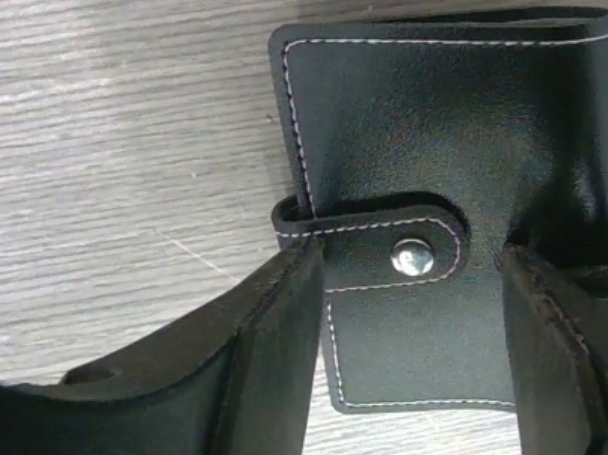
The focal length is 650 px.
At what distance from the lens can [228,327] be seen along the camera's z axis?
100 mm

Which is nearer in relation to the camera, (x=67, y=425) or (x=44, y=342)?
(x=67, y=425)

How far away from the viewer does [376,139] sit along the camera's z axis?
0.445 ft

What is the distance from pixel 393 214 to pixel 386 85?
2.9 centimetres

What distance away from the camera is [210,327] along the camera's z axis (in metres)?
0.101

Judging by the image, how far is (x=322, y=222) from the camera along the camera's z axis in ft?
0.488

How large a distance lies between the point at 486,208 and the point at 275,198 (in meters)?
0.056

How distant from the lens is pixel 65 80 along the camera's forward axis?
154 millimetres

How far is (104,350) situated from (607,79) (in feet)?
0.492

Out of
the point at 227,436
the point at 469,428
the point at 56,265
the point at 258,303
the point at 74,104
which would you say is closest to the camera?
the point at 227,436

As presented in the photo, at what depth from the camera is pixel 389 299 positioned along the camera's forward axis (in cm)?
15.6

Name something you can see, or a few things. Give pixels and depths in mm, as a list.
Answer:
- closed card holder [447, 140]: 131 mm
- bench [9, 42]: 150 mm

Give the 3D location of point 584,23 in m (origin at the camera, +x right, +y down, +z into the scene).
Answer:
(0.052, -0.038, 0.113)

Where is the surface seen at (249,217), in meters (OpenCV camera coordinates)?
(-0.013, -0.003, 0.171)

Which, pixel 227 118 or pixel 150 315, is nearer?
pixel 227 118

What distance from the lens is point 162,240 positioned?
6.91 inches

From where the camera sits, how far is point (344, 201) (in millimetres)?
146

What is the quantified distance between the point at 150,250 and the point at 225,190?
1.05 inches
